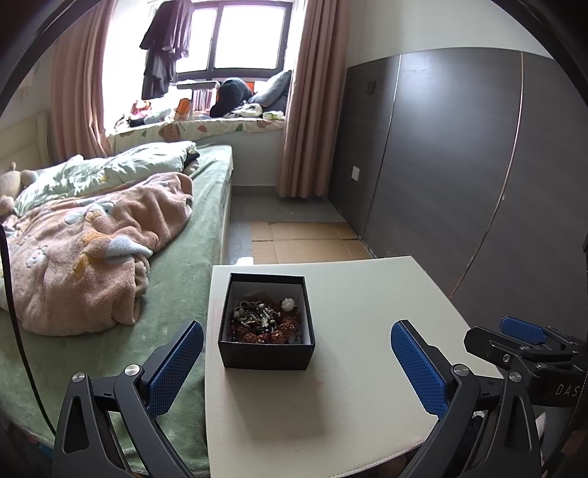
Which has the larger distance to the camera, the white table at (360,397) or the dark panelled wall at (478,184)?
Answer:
the dark panelled wall
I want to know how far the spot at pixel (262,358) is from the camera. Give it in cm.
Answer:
23.0 cm
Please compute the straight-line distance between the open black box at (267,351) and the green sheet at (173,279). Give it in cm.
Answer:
22.8 cm
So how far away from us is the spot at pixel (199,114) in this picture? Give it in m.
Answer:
1.688 m
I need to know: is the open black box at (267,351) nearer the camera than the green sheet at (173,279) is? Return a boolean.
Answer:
true
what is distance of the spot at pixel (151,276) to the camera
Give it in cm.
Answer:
34.5 cm
